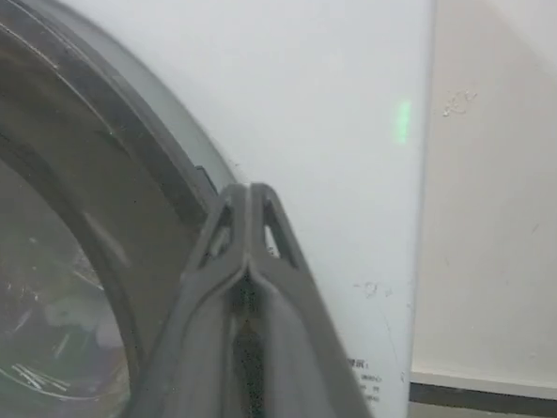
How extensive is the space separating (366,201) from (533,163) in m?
0.62

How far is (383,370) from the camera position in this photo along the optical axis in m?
0.26

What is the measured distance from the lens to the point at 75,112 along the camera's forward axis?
191 millimetres

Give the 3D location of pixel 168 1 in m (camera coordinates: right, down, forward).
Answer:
(-0.053, -0.100, 0.210)

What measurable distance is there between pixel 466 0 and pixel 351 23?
1.895ft

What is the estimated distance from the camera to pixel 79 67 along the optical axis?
18.4 centimetres

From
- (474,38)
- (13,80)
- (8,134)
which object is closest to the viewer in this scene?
(13,80)

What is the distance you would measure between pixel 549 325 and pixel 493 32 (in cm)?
49.0

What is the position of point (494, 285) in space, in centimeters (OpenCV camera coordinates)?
(35.7, 12.5, 80.8)

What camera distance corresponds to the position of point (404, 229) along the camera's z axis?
0.23 meters

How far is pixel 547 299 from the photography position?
0.80 metres

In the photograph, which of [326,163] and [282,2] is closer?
[282,2]

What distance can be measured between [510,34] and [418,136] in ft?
1.92

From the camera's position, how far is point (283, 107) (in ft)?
0.72

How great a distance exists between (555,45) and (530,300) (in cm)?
40.7

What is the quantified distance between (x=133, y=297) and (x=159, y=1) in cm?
14.9

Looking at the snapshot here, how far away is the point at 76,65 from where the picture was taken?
0.602ft

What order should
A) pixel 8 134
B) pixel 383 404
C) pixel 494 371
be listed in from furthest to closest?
pixel 494 371
pixel 383 404
pixel 8 134

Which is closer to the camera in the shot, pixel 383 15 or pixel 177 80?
pixel 383 15

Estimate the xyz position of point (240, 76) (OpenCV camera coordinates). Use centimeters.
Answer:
(-1.9, -6.4, 21.8)

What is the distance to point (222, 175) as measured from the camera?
22.1cm

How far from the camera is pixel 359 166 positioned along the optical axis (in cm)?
22.3

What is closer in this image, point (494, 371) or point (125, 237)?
point (125, 237)
